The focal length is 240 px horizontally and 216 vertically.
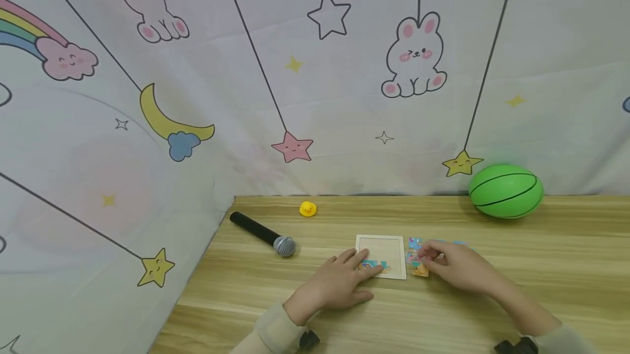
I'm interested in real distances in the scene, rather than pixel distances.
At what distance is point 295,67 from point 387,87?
0.578ft

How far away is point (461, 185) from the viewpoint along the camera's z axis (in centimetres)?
61.5

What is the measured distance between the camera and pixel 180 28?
0.42 metres

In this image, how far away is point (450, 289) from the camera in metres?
0.47

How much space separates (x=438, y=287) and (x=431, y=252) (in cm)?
7.8

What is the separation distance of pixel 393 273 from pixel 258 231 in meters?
0.35

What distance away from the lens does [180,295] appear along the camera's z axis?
1.833ft

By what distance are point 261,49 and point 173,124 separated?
1.019 feet

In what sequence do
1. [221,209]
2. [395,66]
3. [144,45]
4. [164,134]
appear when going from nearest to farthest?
[395,66]
[144,45]
[164,134]
[221,209]

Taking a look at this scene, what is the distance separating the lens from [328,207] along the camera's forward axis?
0.67 metres

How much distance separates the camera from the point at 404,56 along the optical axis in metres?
0.40

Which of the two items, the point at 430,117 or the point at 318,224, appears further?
the point at 318,224

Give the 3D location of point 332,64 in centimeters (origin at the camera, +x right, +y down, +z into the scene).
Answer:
(2.4, -22.6, 43.5)

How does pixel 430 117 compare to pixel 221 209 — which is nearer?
pixel 430 117

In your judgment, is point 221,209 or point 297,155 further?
point 221,209

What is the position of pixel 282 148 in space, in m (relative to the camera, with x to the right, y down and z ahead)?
(-0.090, -0.076, 0.591)

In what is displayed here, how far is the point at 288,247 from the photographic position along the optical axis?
1.875 ft

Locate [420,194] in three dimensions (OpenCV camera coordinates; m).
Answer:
(0.278, 0.054, 0.659)

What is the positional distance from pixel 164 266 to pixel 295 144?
42.0cm

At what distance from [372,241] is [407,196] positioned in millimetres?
186

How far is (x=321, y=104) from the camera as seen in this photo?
1.632ft

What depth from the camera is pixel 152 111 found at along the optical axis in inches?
21.03

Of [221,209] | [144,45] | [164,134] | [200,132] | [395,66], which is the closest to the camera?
[395,66]
